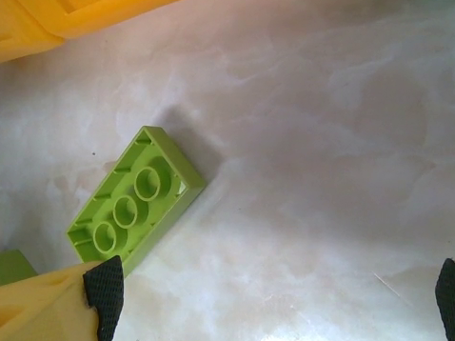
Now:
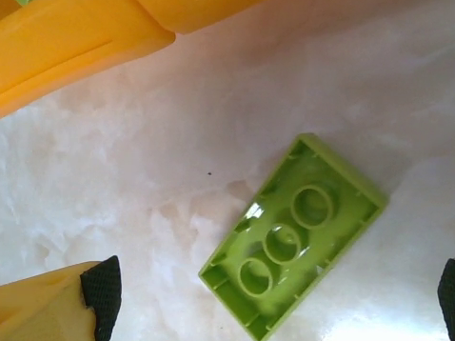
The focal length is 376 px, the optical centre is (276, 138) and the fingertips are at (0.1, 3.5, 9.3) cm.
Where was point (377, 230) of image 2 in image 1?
[199, 209]
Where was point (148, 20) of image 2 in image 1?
[37, 26]
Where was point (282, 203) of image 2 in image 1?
[131, 180]
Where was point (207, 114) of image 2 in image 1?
[98, 106]
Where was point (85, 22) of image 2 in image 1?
out of view
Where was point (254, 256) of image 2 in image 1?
[106, 220]
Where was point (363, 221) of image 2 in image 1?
[175, 197]
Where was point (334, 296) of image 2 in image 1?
[168, 261]
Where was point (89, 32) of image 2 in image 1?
out of view
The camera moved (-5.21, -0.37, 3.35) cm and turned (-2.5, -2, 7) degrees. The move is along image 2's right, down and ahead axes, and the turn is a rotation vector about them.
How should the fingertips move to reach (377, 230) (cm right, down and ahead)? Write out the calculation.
Match in image 1: (199, 209)
Lens distortion: small
Corrected for the turn = (199, 209) rotated by (2.5, 2, -7) degrees = (221, 200)
Shift in x = 221 - 377 = -156 px
Pixels from centre = 221 - 276 = -55 px
Depth = (focal length * move right - pixels from centre * move ahead) / shift = (376 * (-5.21) - (-55) * 3.35) / (-156) = (-1958.96 - (-184.25)) / (-156) = -1774.71 / (-156) = 11.4 cm
Right of the camera = (x - centre x) * depth / focal length = (377 - 276) * 11.4 / 376 = 3.1 cm
Down from the camera = (y - centre y) * depth / focal length = (230 - 138) * 11.4 / 376 = 2.8 cm
Offset = (right, down, depth) - fingertips = (3.1, 2.8, 11.4) - (0.1, 3.5, 9.3) = (3.0, -0.7, 2.1) cm
Is that point where the fingertips would close? no
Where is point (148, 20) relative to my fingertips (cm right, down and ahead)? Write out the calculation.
Match in image 1: (37, 26)
Lens distortion: small
Corrected for the turn = (37, 26) rotated by (2.5, 2, -7) degrees = (40, 40)
Shift in x = 40 - 148 = -108 px
Pixels from centre = 40 - 276 = -236 px
Depth = (focal length * move right - pixels from centre * move ahead) / shift = (376 * (-5.21) - (-236) * 3.35) / (-108) = (-1958.96 - (-790.6)) / (-108) = -1168.36 / (-108) = 10.8 cm
Right of the camera = (x - centre x) * depth / focal length = (148 - 276) * 10.8 / 376 = -3.7 cm
Down from the camera = (y - centre y) * depth / focal length = (20 - 138) * 10.8 / 376 = -3.4 cm
Offset = (right, down, depth) - fingertips = (-3.7, -3.4, 10.8) - (0.1, 3.5, 9.3) = (-3.8, -6.9, 1.5) cm
Is that point where the fingertips would close? no
